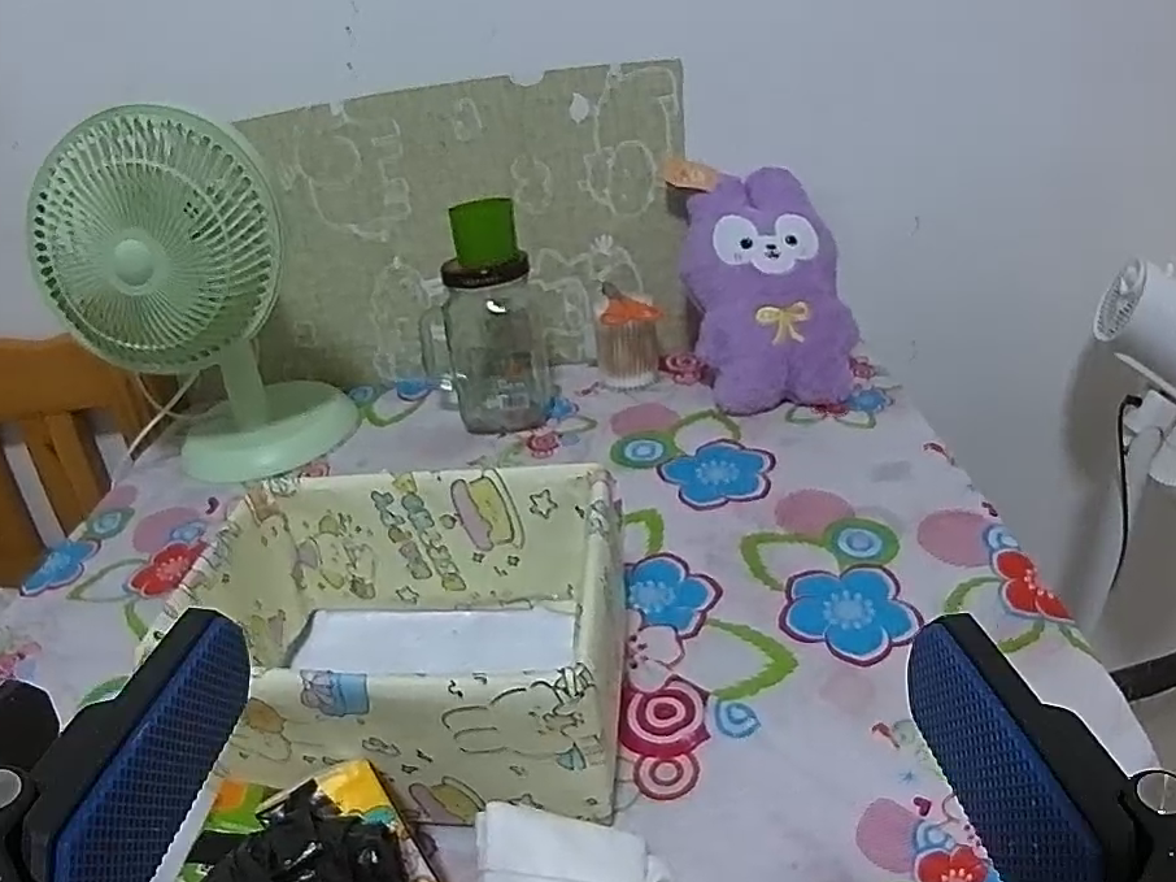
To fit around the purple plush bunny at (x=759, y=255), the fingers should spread twelve centimetres.
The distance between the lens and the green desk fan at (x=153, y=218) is fifty centimetres.
